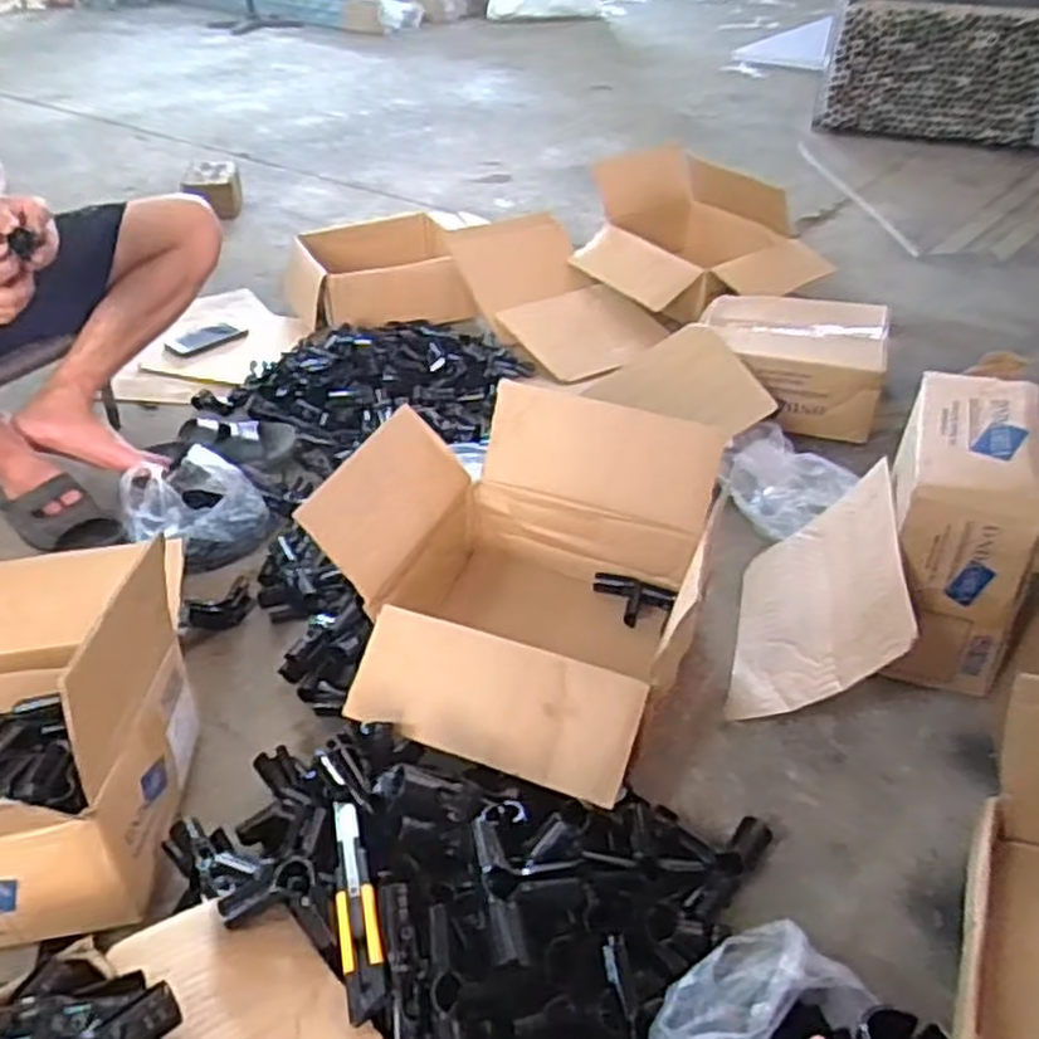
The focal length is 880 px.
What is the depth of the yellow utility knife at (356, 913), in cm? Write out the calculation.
Edges: (344, 801), (369, 1020)
True size across the line of sight ≈ 18.3 cm
Size in the image = √((369 − 344)² + (1020 − 801)²) = 220 px
Distance = focal length × true size / size in the image = 880 × 18.3 / 220 = 73.2 cm
